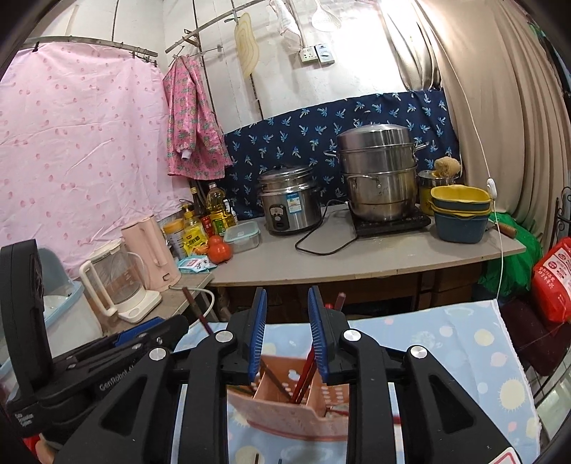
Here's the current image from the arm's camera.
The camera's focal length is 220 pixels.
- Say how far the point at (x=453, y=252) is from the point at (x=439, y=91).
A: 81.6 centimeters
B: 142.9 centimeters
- A
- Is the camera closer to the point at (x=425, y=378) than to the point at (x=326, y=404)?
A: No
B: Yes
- B
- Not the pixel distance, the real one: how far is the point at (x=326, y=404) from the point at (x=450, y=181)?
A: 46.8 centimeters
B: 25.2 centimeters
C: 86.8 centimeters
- C
